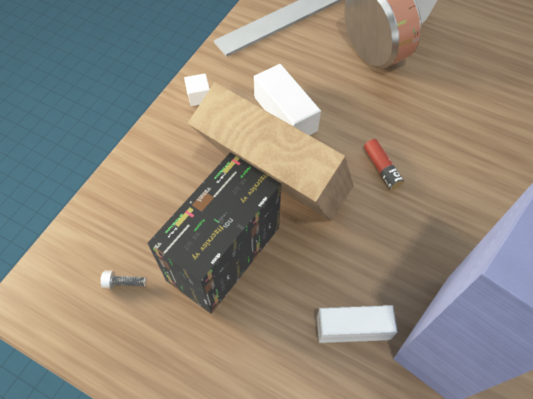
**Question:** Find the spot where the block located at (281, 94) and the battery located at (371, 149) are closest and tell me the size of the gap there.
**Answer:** 5cm

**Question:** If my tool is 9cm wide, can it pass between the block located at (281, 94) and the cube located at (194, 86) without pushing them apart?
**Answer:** No

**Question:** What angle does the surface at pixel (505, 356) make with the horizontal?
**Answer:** 90°

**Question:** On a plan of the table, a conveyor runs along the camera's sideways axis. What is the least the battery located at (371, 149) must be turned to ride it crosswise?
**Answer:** 24°

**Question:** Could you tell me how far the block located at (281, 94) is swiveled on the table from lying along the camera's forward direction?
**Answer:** 32°

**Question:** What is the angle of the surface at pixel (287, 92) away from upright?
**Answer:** 90°

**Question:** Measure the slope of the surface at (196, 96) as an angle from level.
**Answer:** 90°

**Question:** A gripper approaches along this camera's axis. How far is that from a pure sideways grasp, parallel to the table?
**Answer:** 61°

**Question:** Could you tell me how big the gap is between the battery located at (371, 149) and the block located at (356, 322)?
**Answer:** 12cm

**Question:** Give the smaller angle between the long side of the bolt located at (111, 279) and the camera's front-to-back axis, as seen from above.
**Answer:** 88°

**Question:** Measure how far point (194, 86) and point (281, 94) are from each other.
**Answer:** 9cm

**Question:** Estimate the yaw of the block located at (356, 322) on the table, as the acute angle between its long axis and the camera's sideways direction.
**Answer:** 2°

